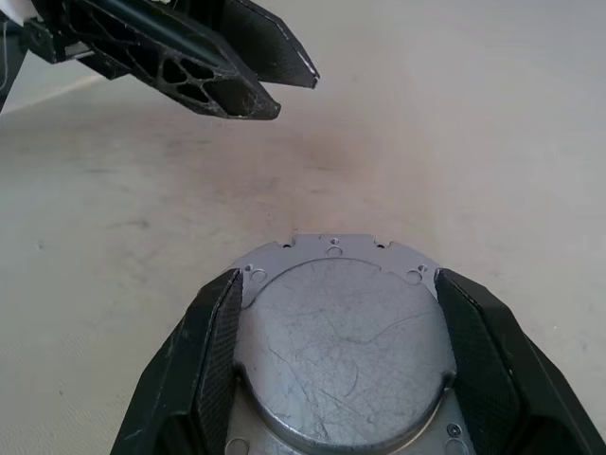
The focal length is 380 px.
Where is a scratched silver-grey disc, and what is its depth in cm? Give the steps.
Pixel: (346, 360)
Opposite edges: (237, 344), (449, 344)
Size in the image = 449 − 237 = 212 px
Actual size ≈ 5.2 cm
Depth = focal length × actual size / size in the image = 380 × 5.2 / 212 = 9.3 cm
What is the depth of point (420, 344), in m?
0.090
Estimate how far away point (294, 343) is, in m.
0.091
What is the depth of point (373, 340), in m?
0.091
